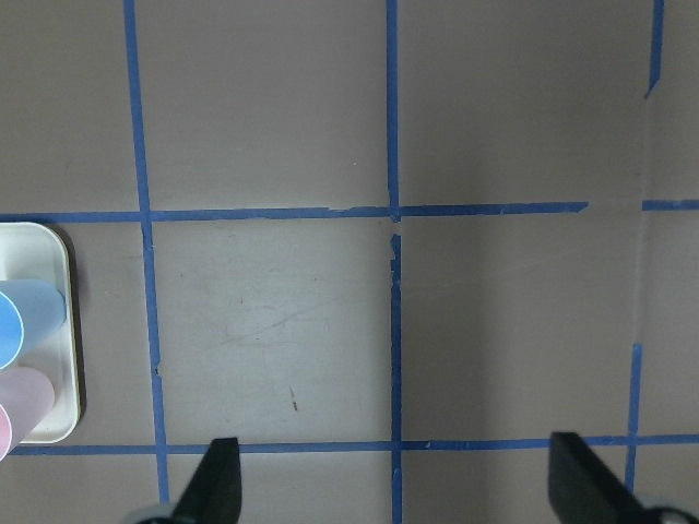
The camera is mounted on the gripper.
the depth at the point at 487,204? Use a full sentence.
The point at 487,204 appears at a camera distance of 486 mm.
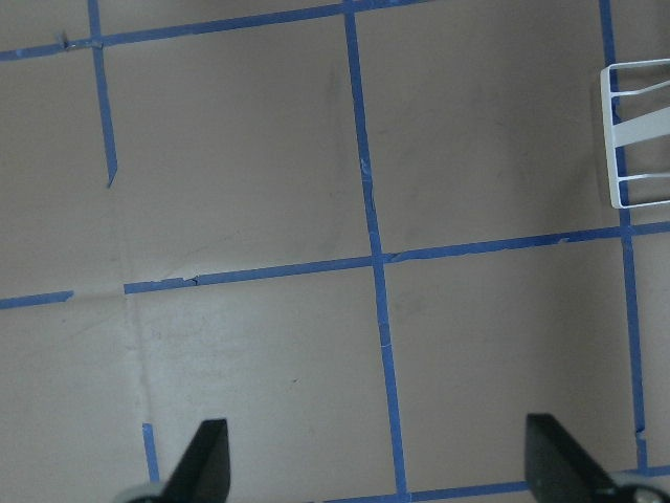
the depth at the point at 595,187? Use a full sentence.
The point at 595,187 appears at a camera distance of 461 mm.
